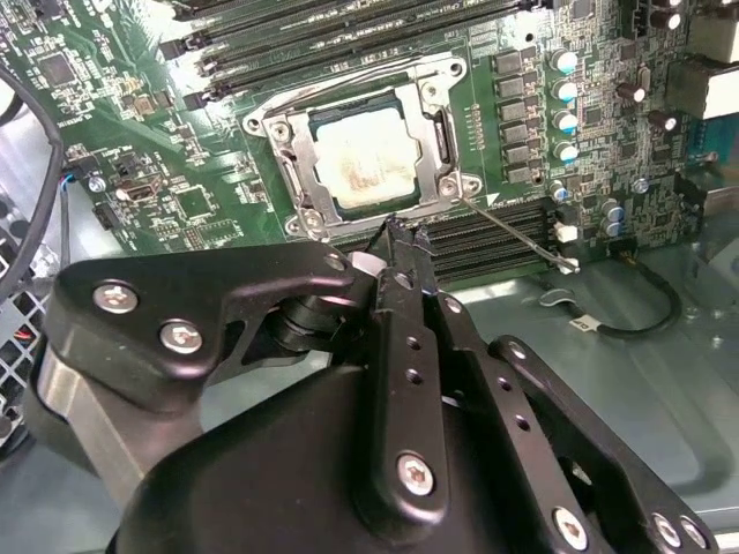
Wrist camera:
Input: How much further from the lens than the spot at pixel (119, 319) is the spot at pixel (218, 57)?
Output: Around 0.125 meters deeper.
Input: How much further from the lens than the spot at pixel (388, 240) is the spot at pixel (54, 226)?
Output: Around 0.108 meters deeper.
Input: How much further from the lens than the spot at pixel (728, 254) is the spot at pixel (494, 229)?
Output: Around 0.050 meters deeper.
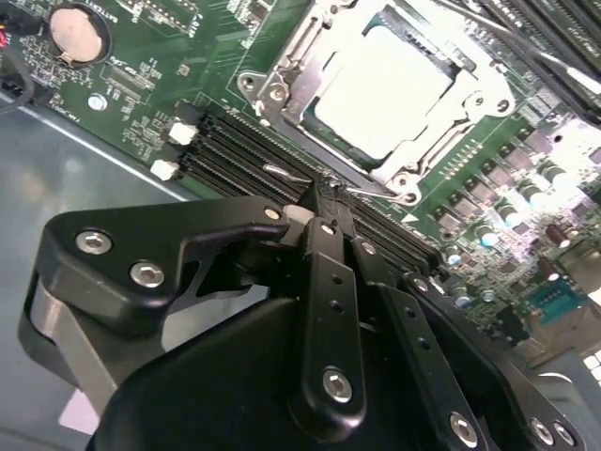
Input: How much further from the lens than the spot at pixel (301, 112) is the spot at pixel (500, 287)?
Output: Around 0.057 meters deeper.
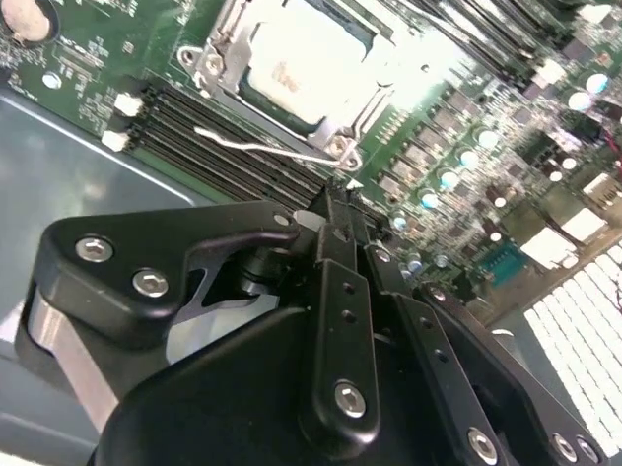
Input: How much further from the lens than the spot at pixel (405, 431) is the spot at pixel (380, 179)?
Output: Around 0.134 meters deeper.
